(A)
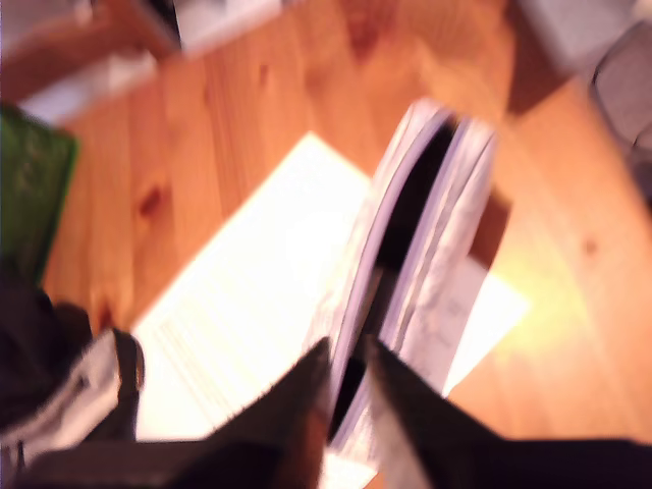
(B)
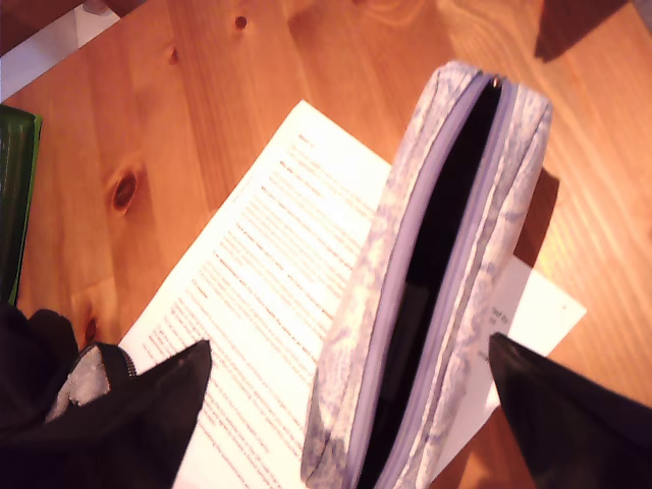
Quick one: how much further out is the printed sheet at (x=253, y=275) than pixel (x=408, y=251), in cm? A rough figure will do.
14cm
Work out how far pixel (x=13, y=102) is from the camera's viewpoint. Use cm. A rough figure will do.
44cm
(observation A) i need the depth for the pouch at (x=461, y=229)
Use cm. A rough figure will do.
19cm
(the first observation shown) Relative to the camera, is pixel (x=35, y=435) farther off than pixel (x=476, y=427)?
Yes
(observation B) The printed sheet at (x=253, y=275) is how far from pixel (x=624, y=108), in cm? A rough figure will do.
22cm
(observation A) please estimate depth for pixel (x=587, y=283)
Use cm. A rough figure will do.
24cm
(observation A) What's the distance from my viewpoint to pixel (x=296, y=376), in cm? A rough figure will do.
10cm
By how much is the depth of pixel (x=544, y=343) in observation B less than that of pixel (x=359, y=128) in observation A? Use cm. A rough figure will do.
8cm
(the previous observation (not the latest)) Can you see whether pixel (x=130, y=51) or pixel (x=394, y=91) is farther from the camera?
Pixel (x=130, y=51)
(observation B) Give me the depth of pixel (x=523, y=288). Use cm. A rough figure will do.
23cm
